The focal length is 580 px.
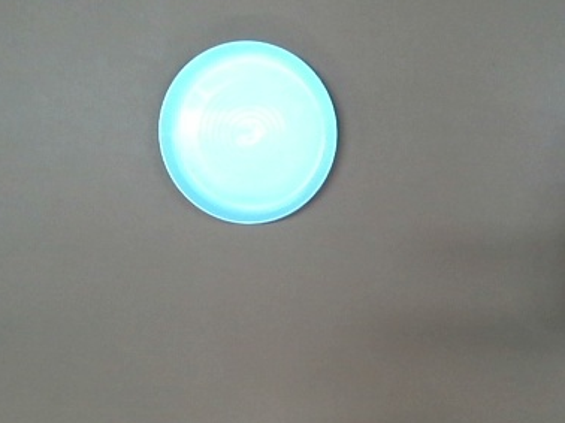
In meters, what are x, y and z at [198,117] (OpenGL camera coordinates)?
(-0.087, 0.097, -0.628)

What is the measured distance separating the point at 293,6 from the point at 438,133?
19.9 cm

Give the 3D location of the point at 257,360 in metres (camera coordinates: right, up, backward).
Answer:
(-0.028, -0.170, -0.651)

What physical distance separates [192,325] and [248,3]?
0.349 metres

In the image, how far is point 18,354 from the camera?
0.678 meters

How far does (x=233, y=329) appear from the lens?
2.134ft

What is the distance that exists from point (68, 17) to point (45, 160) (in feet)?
0.496

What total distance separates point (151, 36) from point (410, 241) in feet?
1.139

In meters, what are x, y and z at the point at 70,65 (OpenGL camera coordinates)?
(-0.221, 0.152, -0.646)

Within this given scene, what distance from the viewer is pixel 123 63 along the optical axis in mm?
640

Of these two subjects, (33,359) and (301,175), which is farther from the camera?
(33,359)

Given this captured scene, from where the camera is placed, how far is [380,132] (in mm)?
619

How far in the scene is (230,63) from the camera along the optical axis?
2.034 feet

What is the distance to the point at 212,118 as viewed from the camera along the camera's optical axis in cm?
62.8

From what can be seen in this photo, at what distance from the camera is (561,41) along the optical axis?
593 millimetres

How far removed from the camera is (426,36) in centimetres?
60.7

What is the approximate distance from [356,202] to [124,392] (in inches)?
13.56

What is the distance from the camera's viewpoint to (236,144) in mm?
628

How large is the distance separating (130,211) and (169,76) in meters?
0.150

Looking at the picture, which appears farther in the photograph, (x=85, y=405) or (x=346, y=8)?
(x=85, y=405)

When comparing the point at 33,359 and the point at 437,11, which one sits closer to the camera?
the point at 437,11
